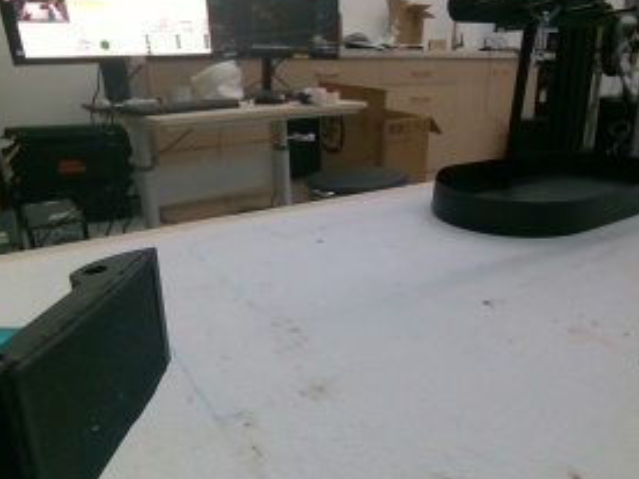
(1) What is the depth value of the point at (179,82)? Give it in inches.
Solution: 70.6 inches.
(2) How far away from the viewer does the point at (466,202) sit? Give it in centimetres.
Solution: It's 43.8 centimetres away.
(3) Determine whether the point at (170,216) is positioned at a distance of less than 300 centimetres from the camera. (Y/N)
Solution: Y.
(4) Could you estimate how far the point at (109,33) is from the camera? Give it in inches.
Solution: The point at (109,33) sits about 60.9 inches away.
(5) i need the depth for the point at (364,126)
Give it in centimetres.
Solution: Depth: 200.7 centimetres.
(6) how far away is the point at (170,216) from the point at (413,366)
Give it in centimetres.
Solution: Around 173.0 centimetres.
